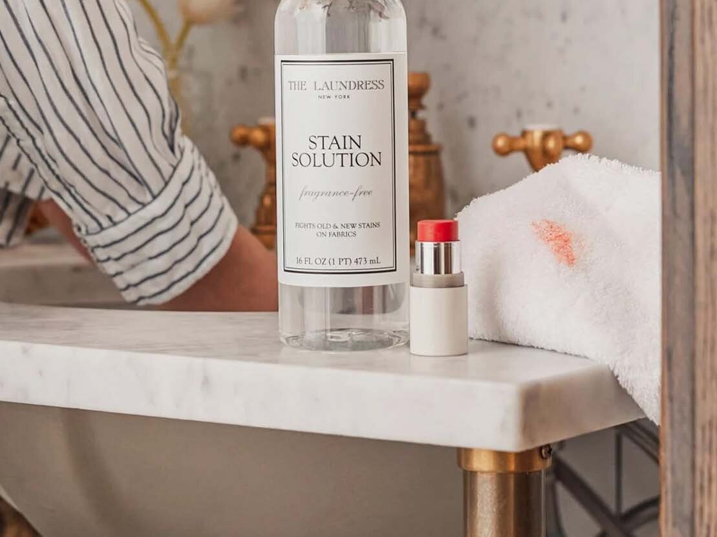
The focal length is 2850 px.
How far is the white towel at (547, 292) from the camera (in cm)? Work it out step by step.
Edge pixels: (653, 170), (654, 422)
Actual size ≈ 12.1 cm
Size in pixels = √((654 − 653)² + (422 − 170)²) = 252 px
Distance from the camera = focal length × actual size ÷ size in pixels = 2850 × 12.1 ÷ 252 = 136.8 cm
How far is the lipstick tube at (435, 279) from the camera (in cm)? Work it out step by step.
Edge pixels: (439, 219), (439, 357)
Actual size ≈ 6.5 cm
Size in pixels = 357 − 219 = 138 px
Distance from the camera = focal length × actual size ÷ size in pixels = 2850 × 6.5 ÷ 138 = 134.2 cm
